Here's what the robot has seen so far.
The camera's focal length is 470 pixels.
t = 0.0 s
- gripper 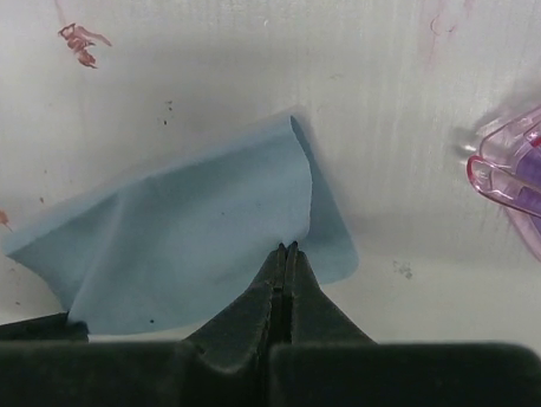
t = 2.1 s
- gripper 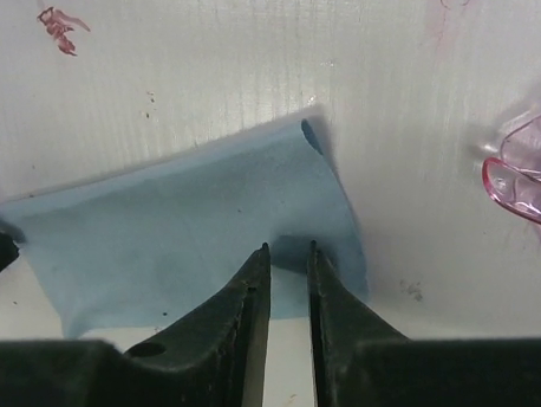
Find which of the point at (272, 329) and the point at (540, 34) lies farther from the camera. Probably the point at (272, 329).
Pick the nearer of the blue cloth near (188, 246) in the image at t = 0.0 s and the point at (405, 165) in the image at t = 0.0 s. Closer: the point at (405, 165) in the image at t = 0.0 s
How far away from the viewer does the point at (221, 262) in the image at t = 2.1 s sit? The point at (221, 262) in the image at t = 2.1 s sits about 6.5 inches away.
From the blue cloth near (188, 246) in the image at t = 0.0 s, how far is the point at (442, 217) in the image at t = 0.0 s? Looks like 3.9 inches.
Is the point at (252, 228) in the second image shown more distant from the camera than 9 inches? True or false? False.
